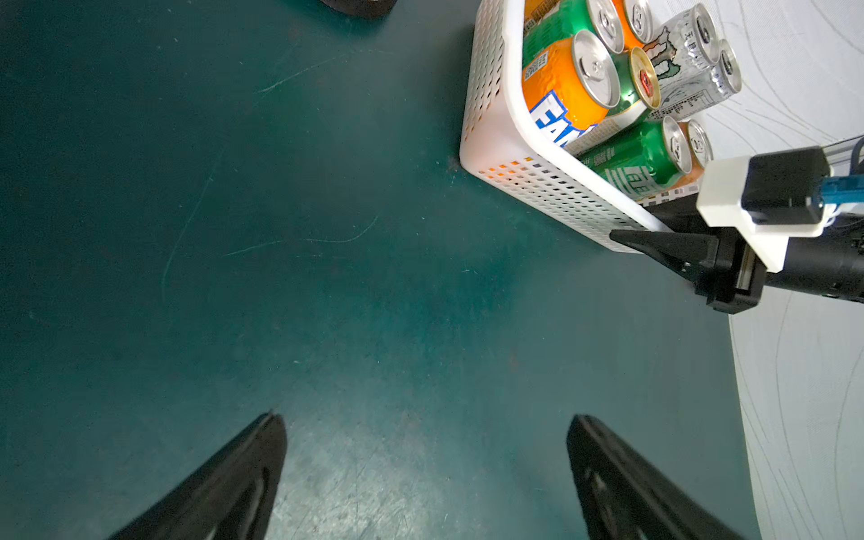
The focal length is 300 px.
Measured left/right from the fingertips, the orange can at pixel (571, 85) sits four inches to the right.
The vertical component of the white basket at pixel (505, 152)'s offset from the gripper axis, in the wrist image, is two inches up.
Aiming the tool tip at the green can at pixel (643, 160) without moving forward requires eight inches to the right and two inches up.
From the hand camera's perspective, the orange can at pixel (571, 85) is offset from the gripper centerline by four inches up.
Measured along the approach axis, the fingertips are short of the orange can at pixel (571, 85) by seven inches.
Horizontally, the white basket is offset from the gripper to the right.
